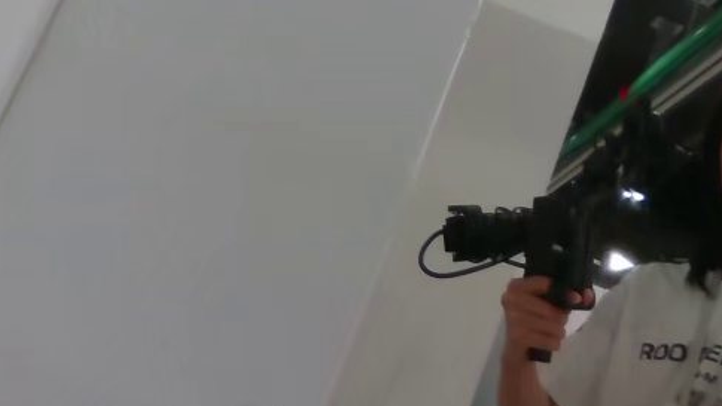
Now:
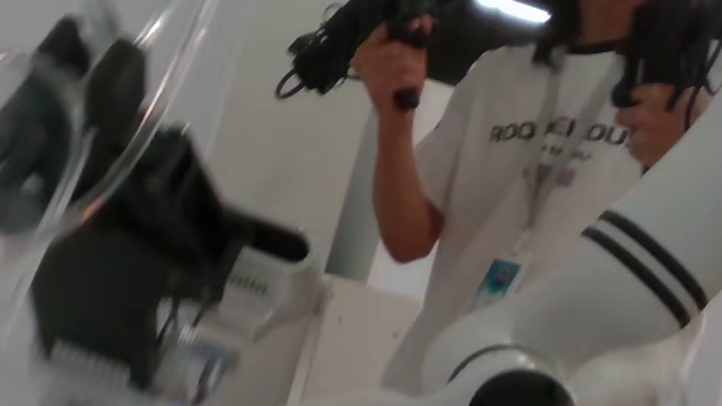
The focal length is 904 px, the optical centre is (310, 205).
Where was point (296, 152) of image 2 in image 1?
[436, 339]
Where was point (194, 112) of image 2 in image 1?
[348, 304]
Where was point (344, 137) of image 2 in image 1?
[485, 329]
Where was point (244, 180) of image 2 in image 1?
[381, 361]
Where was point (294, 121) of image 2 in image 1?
[435, 307]
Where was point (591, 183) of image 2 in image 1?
out of view
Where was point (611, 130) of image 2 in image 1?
out of view
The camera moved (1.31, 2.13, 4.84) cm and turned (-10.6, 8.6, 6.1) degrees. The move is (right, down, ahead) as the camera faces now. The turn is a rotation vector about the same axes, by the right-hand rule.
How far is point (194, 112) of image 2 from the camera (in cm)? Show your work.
Same point in image 1: (348, 304)
Lens distortion: small
With the camera's turn undone = (348, 304) rotated by (10.6, -8.6, -6.1) degrees = (213, 139)
Shift in y = 139 − 112 = 27 px
Pixels from centre = 139 − 205 = -66 px
Depth = (focal length × move down − pixels from centre × move ahead) / shift = (904 × 2.13 − (-66) × 4.84) / 27 = (1925.52 − (-319.44)) / 27 = 2244.96 / 27 = 83.1 cm
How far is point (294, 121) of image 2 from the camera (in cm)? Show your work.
Same point in image 1: (435, 307)
Lens distortion: small
With the camera's turn undone = (435, 307) rotated by (10.6, -8.6, -6.1) degrees = (299, 133)
Shift in y = 133 − 121 = 12 px
Pixels from centre = 133 − 205 = -72 px
Depth = (focal length × move down − pixels from centre × move ahead) / shift = (904 × 2.13 − (-72) × 4.84) / 12 = (1925.52 − (-348.48)) / 12 = 2274 / 12 = 189.5 cm
